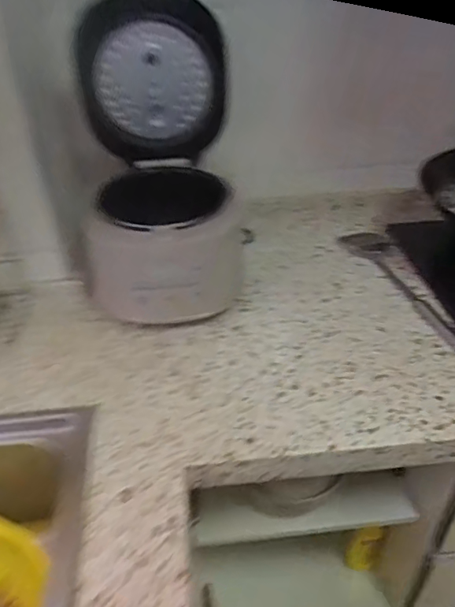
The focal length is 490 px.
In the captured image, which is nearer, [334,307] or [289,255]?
[334,307]

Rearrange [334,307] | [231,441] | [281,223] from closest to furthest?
[231,441]
[334,307]
[281,223]

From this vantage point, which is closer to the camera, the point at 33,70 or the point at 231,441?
the point at 231,441

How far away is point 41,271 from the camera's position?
0.755 metres

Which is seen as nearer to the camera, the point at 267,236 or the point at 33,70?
the point at 33,70

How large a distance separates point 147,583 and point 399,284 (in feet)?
1.967

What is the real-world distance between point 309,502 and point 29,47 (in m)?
0.856

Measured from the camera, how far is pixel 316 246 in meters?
0.934

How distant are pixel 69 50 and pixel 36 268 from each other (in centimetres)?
32.5

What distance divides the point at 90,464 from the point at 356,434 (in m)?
0.316

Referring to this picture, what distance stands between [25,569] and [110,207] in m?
0.590

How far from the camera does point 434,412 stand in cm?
62.0

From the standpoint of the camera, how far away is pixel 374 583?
1.042 metres

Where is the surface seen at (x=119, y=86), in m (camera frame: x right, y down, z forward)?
(-0.169, -0.338, 0.755)

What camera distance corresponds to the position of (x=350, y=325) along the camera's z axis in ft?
2.477

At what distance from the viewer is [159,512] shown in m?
0.520

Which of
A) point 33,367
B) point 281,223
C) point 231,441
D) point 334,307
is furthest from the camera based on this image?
point 281,223

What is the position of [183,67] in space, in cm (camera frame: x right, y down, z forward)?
(-6.8, -35.8, 73.8)

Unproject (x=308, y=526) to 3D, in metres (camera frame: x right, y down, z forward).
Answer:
(0.138, 0.377, 0.830)

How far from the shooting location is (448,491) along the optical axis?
2.705 ft

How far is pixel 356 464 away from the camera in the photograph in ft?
1.955

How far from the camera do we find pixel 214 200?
0.810m

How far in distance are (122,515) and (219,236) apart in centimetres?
39.2
